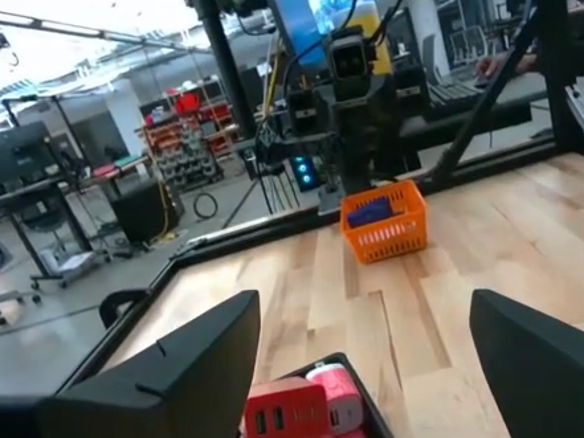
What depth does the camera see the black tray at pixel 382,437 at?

It's about 234 mm away.

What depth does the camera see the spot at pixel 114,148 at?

It's about 5115 mm away.

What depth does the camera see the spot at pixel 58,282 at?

It's about 4629 mm away.

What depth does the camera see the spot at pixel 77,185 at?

It's about 4632 mm away.

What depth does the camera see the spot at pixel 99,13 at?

It's about 4658 mm away.

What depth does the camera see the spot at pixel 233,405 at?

It's about 85 mm away.

